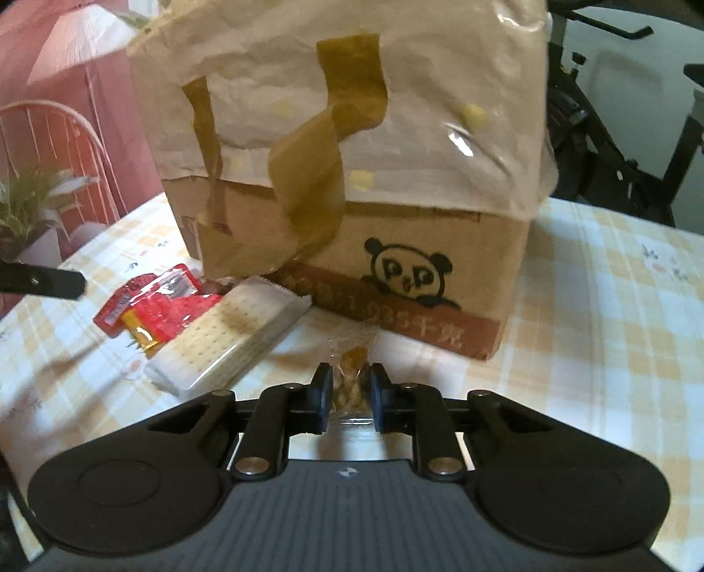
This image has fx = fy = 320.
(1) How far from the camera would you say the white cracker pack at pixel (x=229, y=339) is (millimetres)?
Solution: Roughly 189 mm.
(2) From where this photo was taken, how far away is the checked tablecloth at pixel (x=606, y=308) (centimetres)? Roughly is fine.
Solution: Somewhere near 18 cm.
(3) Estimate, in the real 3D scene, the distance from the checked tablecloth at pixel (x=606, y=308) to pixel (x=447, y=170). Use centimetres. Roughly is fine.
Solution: Looks like 17 cm.
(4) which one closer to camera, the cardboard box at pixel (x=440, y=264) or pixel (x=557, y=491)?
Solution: Closer: pixel (x=557, y=491)
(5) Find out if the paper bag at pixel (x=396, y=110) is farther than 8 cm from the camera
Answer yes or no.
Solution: yes
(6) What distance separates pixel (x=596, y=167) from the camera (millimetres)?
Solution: 832 mm from the camera.
